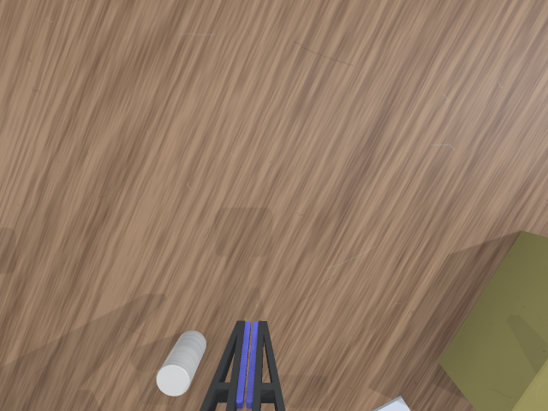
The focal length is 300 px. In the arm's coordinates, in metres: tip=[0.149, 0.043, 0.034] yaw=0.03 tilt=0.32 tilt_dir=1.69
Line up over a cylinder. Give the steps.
Cylinder: at (181, 364)
Where the gripper would land: (265, 261)
Error right in the picture ≈ -0.048 m
Error up in the picture ≈ -0.053 m
Picture right, in the arm's axes = (cos(yaw), sin(yaw)) = (cos(0.03), sin(0.03)) = (1.000, 0.030)
Picture up, in the arm's axes = (-sin(yaw), cos(yaw)) = (-0.030, 1.000)
Move = error right * picture right + error up * picture up = -0.048 * (1.000, 0.030) + (-0.053) * (-0.030, 1.000) = (-0.046, -0.054) m
Target = tip + move = (0.149, 0.043) + (-0.046, -0.054) = (0.103, -0.011) m
Distance to move = sqrt((-0.046)^2 + (-0.054)^2) = 0.071 m
Lined up already (within 0.02 m)? 0.071 >= 0.02, so no
